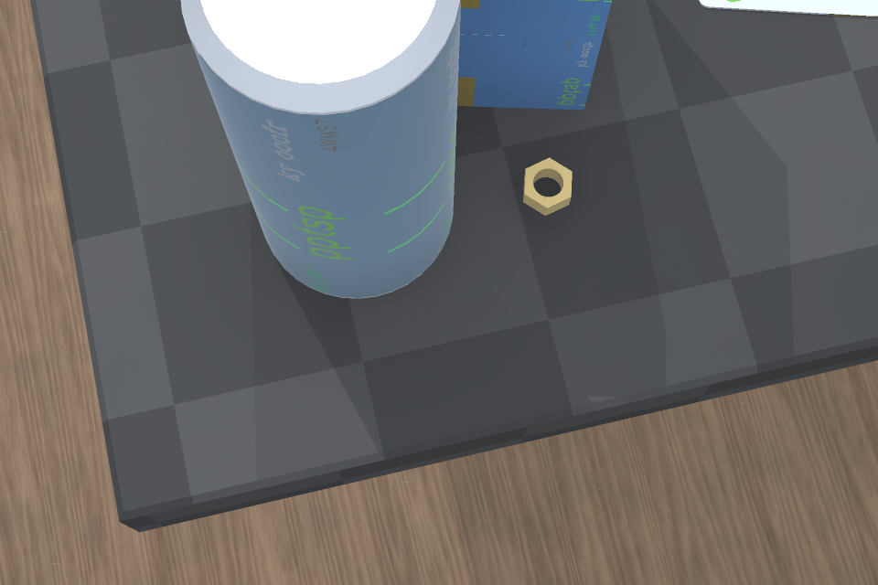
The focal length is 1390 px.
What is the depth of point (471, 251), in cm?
38.4
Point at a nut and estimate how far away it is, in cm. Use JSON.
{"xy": [552, 173], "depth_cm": 38.6}
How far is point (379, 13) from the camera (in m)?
0.256
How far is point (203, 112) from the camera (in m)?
0.395
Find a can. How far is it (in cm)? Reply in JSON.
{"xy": [339, 129], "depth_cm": 26.3}
